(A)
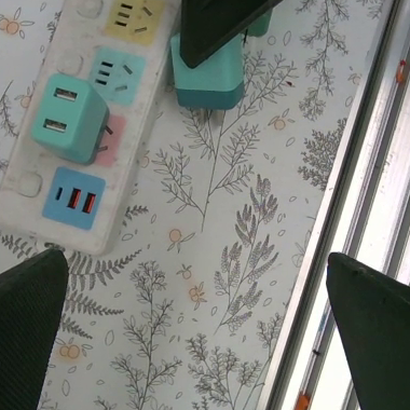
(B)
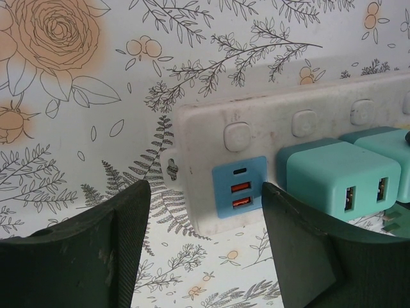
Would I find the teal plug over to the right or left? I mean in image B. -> right
